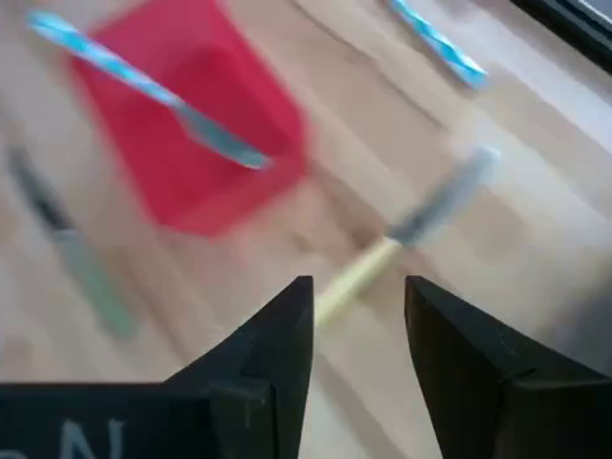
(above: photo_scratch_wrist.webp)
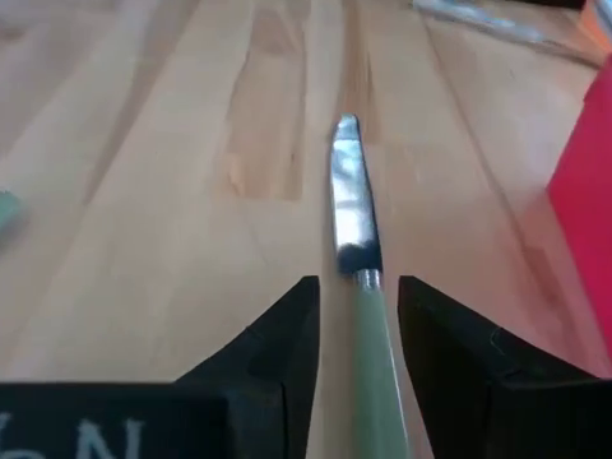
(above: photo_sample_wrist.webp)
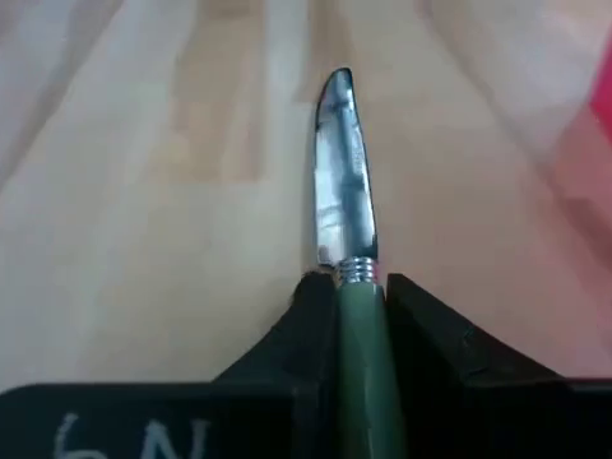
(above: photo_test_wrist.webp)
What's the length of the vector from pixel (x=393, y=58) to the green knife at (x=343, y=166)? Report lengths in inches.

3.3 inches.

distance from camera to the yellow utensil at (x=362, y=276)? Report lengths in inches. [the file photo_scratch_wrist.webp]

11.9 inches.

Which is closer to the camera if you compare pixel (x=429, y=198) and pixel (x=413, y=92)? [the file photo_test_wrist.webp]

Pixel (x=429, y=198).

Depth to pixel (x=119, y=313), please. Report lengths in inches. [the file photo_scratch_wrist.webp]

13.1 inches.

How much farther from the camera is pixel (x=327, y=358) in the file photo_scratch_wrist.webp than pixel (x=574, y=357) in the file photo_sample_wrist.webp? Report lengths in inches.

5.8 inches.

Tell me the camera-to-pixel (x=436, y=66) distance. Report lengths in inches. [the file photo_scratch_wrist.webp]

13.5 inches.

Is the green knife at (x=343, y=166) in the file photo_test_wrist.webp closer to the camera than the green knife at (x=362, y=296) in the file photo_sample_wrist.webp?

Yes.

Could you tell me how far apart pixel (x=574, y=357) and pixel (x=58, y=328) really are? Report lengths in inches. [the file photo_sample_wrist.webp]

7.2 inches.

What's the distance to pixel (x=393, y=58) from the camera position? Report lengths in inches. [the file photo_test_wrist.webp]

6.8 inches.

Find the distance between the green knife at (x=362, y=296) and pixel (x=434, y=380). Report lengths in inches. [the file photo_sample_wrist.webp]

2.9 inches.

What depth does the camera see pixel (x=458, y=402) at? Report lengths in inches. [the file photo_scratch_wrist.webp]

3.0 inches.

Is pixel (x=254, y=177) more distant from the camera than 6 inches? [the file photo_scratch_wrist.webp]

Yes.

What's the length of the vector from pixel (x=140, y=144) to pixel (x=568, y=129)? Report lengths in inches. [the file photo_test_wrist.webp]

5.8 inches.

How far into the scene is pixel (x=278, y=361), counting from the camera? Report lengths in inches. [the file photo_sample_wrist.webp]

2.5 inches.

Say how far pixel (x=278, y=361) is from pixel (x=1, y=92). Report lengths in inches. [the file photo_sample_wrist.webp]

9.5 inches.

